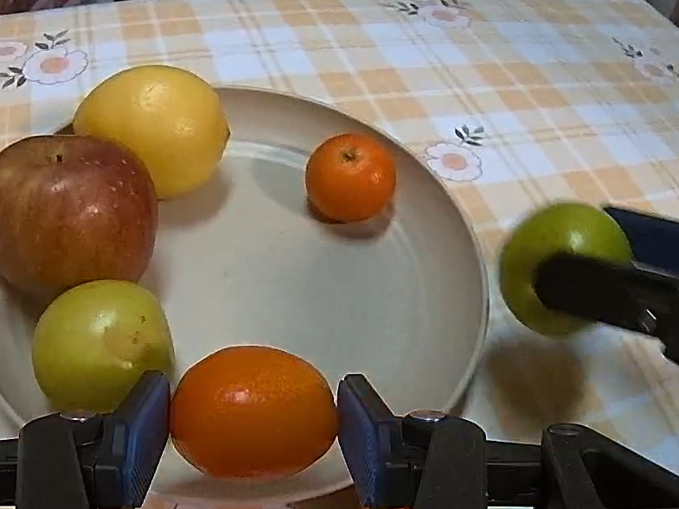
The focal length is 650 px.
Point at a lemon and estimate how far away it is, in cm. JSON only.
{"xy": [153, 127], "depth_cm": 24.7}
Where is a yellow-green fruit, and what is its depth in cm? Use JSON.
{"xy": [101, 341], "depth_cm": 18.6}
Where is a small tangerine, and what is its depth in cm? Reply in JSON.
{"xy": [350, 177], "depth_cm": 26.3}
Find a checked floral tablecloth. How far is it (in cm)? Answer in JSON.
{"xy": [566, 99], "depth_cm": 37.3}
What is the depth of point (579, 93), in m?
0.380
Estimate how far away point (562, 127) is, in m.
0.351
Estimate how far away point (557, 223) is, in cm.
18.7
